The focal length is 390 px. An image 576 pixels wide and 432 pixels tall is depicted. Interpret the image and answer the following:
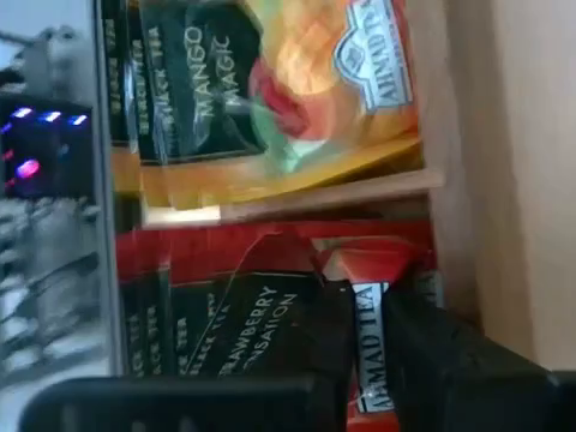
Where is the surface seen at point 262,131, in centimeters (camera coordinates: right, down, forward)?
(-0.8, -2.6, 12.0)

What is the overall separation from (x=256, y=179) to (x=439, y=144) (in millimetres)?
54

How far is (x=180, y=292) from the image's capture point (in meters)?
0.13

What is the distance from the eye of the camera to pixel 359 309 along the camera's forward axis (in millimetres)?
94

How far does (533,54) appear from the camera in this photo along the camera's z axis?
0.10 meters

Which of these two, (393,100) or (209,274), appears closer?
(393,100)

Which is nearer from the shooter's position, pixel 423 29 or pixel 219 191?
pixel 423 29

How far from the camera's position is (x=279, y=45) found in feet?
0.38

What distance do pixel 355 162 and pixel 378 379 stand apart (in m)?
0.06

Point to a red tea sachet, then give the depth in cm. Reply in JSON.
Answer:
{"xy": [372, 315], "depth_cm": 9.3}

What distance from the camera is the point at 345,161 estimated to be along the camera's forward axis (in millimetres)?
104

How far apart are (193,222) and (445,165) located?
0.08 metres

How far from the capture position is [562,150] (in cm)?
9.5

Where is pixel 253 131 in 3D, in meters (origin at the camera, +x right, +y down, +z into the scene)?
(-0.010, -0.026, 0.121)

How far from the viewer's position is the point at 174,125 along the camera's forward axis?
13.6 cm

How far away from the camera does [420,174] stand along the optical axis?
0.10 meters

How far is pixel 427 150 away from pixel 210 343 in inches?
3.35
